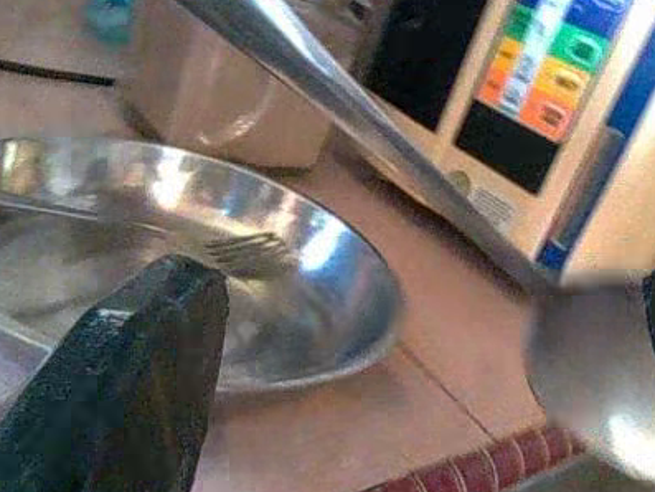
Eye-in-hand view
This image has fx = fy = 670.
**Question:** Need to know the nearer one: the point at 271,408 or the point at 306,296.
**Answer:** The point at 271,408 is closer.

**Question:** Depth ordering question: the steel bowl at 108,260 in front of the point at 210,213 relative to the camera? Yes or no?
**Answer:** Yes.

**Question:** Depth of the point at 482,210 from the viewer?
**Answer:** 39.4 centimetres from the camera.

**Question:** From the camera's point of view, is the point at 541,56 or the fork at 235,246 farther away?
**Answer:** The point at 541,56 sits farther back.

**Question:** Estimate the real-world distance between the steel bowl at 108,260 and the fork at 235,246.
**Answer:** I get 6.0 centimetres.

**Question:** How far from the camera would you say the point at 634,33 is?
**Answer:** 32.4 centimetres from the camera.

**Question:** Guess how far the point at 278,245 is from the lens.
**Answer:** I'd say 31.8 centimetres.

